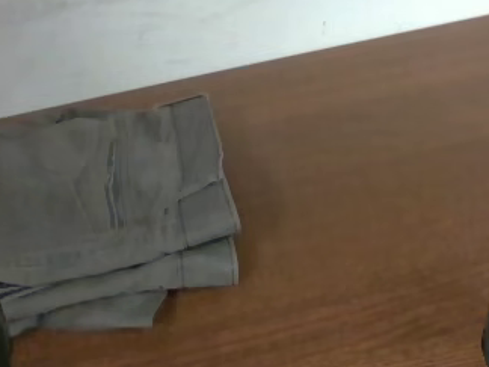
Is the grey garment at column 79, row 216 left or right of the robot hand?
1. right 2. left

2. left

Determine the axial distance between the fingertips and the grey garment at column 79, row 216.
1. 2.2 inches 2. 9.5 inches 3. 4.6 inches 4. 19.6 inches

2. 9.5 inches

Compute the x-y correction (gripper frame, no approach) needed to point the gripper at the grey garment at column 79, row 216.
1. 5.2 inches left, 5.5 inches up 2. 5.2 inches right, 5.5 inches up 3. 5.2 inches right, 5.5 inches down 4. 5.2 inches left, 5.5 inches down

4. 5.2 inches left, 5.5 inches down

